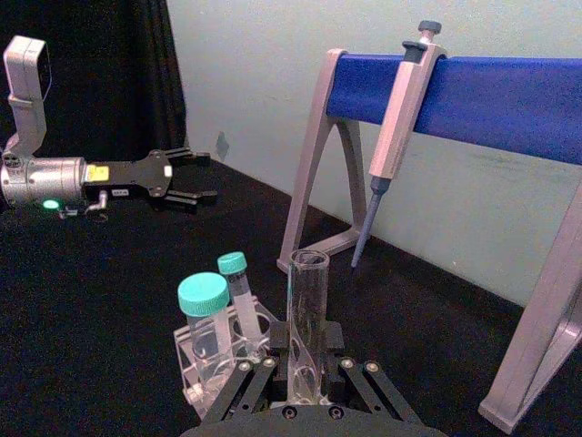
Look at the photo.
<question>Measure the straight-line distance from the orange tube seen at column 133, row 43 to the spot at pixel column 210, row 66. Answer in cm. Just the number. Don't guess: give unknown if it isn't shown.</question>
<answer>unknown</answer>
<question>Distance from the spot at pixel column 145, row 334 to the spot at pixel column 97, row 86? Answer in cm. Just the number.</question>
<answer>76</answer>
